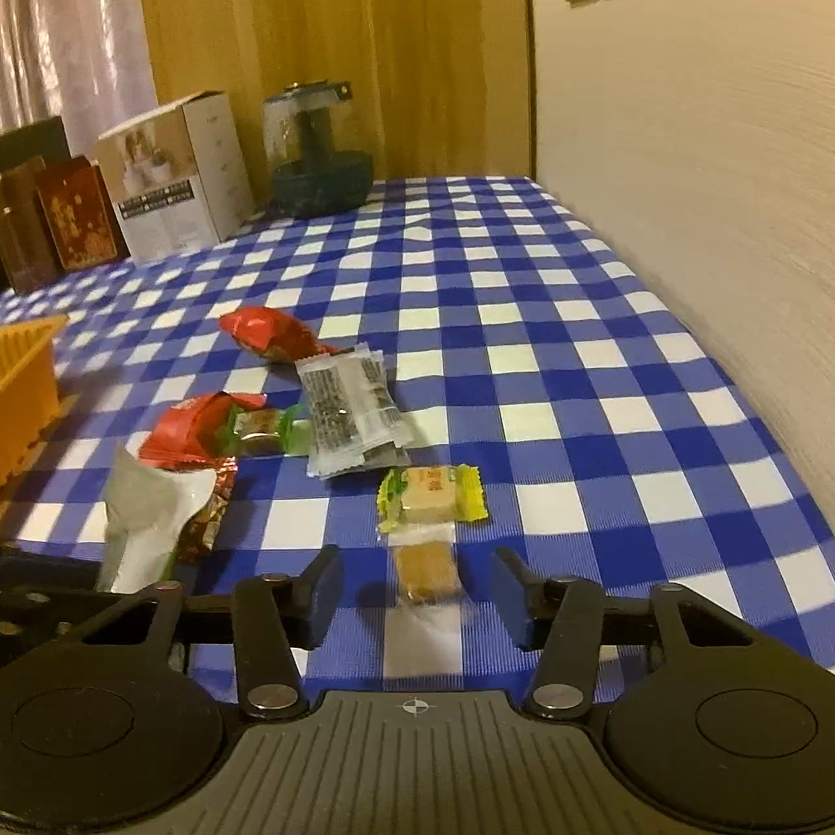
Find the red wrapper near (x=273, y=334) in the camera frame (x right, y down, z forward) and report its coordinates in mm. (-77, -58, 258)
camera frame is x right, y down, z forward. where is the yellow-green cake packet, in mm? (6, 22, 199)
